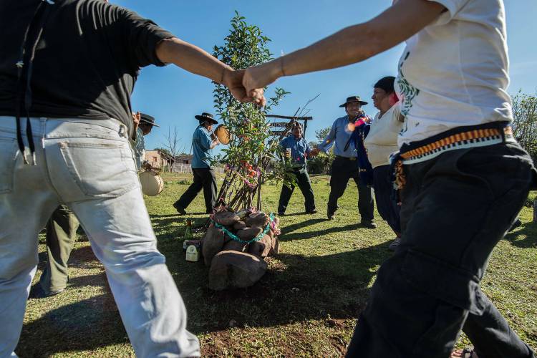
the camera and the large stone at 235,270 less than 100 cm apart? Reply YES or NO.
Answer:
NO.
